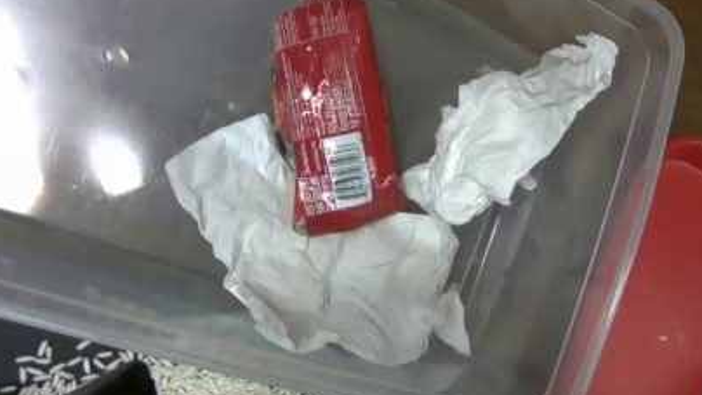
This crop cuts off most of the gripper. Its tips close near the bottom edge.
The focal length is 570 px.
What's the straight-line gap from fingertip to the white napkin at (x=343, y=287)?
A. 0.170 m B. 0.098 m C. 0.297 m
A
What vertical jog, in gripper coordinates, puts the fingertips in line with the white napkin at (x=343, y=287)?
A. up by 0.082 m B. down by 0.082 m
B
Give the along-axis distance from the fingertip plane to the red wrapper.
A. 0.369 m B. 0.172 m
B
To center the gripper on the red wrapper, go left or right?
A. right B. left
B
